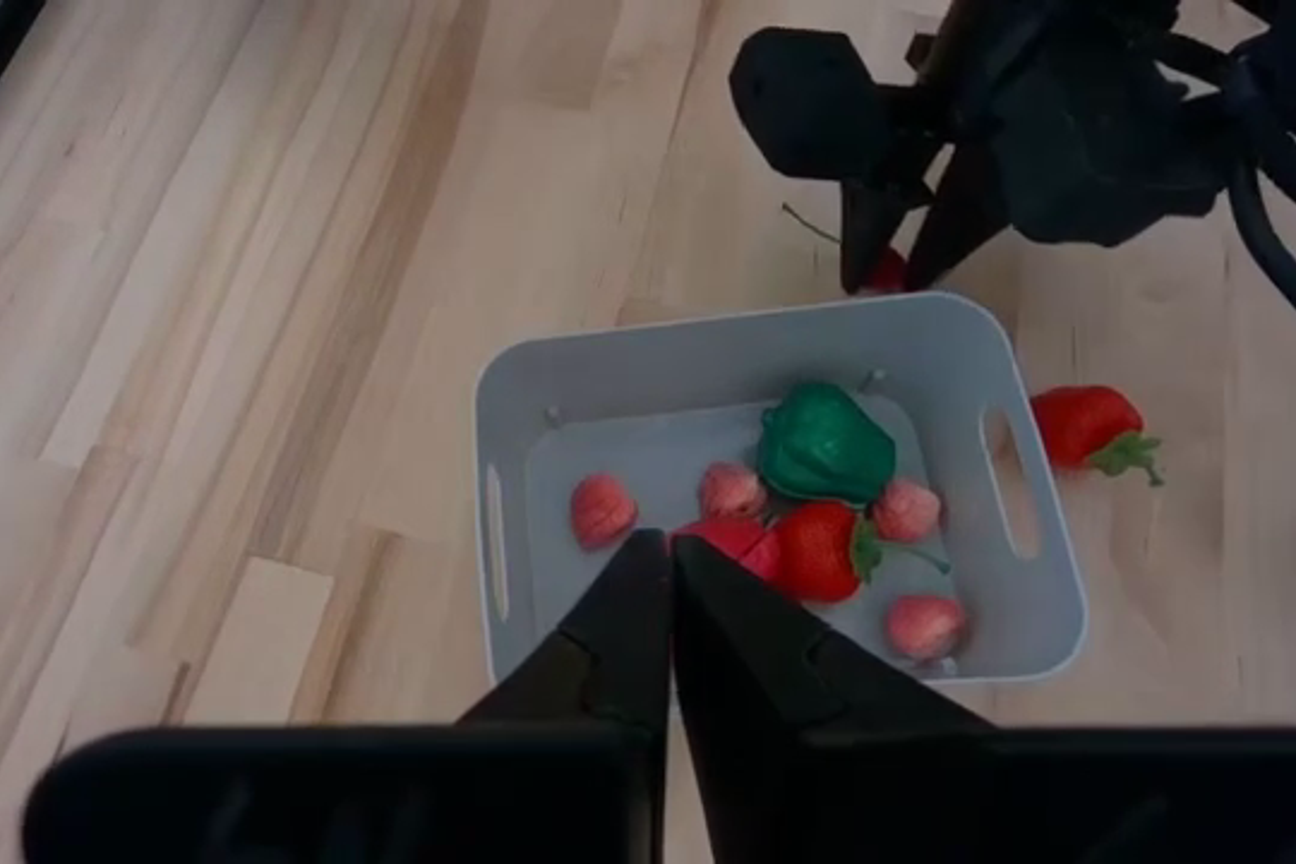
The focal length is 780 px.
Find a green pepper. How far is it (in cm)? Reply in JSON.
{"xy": [826, 452], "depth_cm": 30.9}
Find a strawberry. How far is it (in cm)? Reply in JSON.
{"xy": [1088, 418], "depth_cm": 32.0}
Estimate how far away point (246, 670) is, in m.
0.332
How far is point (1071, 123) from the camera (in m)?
0.237
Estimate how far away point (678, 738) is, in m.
0.316
